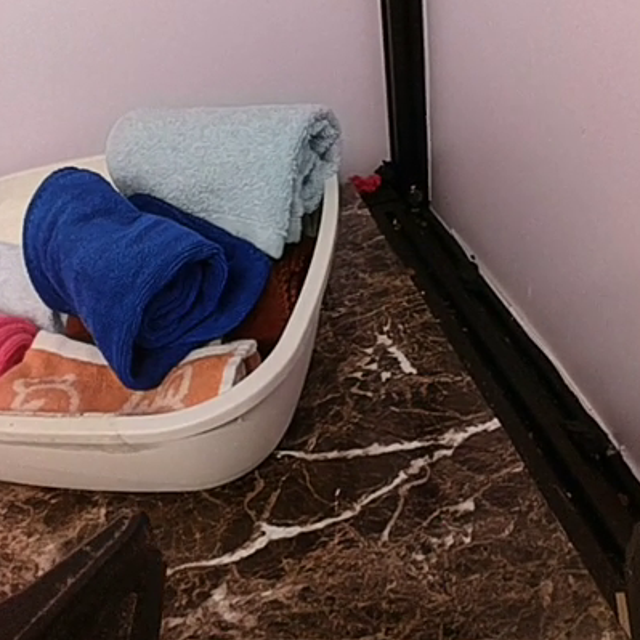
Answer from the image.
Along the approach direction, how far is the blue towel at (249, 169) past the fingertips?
Approx. 8.5 inches.
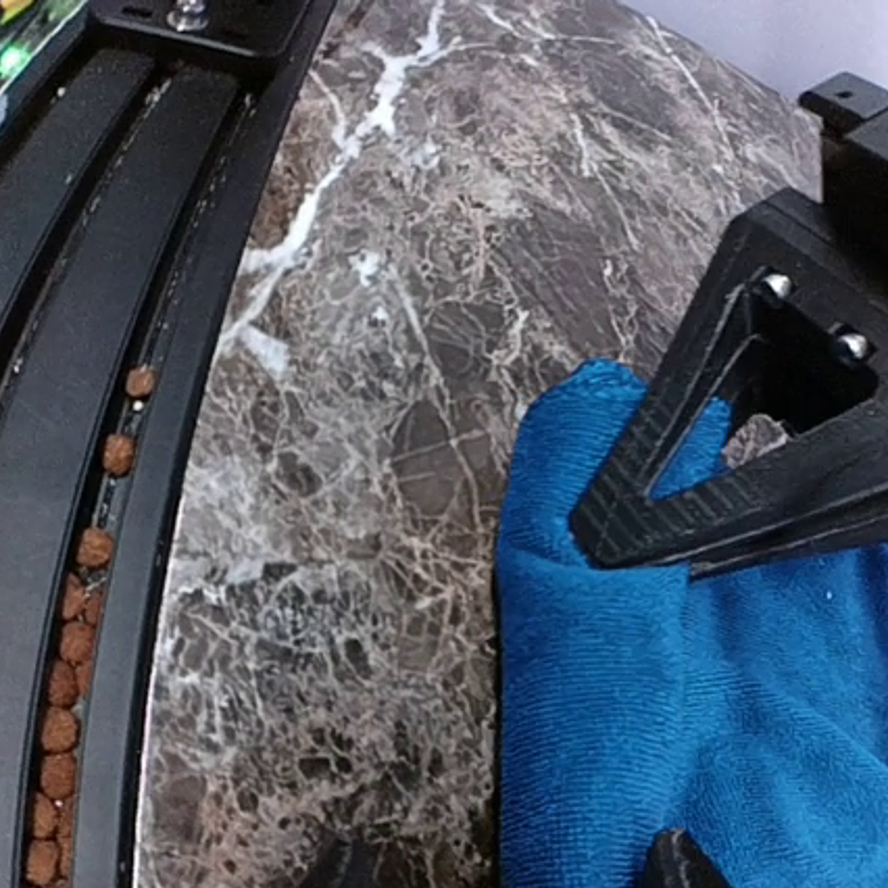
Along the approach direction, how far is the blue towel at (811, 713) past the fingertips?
Approx. 2.2 inches.
